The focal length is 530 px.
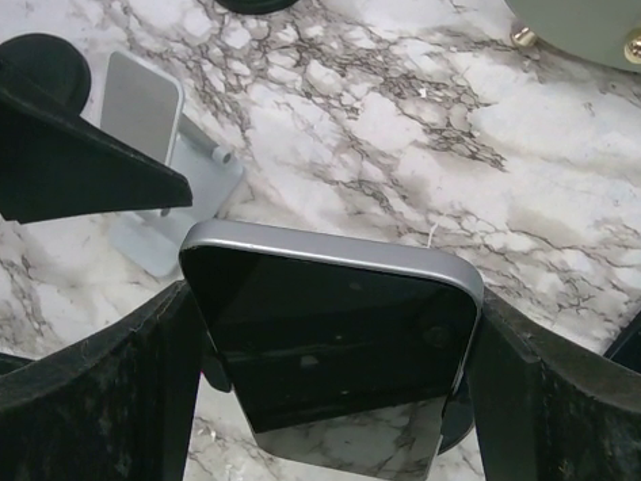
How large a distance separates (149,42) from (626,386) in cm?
49.6

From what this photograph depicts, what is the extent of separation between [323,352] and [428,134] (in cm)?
29.9

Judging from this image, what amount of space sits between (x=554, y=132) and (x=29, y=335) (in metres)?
0.432

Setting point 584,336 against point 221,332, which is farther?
point 584,336

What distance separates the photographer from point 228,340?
0.486ft

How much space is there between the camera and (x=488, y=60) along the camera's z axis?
0.417 m

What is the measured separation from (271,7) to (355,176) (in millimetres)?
179

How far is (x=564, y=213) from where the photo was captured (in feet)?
1.219

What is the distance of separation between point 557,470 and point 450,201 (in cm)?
32.5

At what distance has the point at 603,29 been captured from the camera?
344mm

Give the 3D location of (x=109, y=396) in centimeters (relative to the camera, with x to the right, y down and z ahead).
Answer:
(-3.5, 2.6, 9.1)

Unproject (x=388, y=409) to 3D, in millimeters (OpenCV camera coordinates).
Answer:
(21, 51, 160)

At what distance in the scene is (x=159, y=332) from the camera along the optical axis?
11.2 cm

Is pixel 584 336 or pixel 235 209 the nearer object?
pixel 584 336

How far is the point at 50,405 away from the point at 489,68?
41.3 centimetres

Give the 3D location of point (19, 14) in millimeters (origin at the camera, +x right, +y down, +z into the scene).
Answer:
(-290, -219, 521)

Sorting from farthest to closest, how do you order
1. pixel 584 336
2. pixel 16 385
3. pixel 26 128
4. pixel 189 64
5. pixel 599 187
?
pixel 189 64 → pixel 599 187 → pixel 584 336 → pixel 26 128 → pixel 16 385

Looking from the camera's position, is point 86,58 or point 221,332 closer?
point 221,332

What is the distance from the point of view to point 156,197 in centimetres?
21.5

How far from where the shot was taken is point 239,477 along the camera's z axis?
363 millimetres

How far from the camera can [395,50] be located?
1.425 ft

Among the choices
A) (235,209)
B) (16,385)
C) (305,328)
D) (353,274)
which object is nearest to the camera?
(16,385)

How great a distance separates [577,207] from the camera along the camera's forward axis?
0.370m
